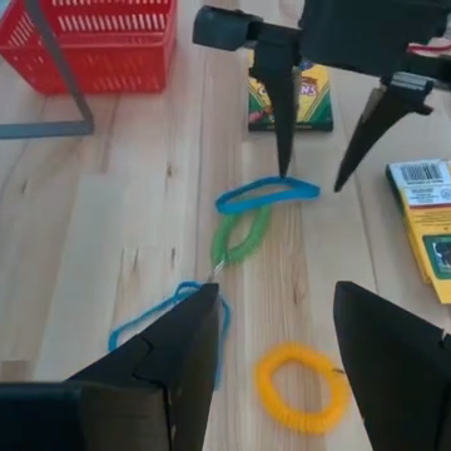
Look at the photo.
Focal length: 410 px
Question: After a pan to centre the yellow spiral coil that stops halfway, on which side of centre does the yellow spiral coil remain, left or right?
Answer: right

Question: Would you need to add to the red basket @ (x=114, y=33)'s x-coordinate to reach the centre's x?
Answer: yes

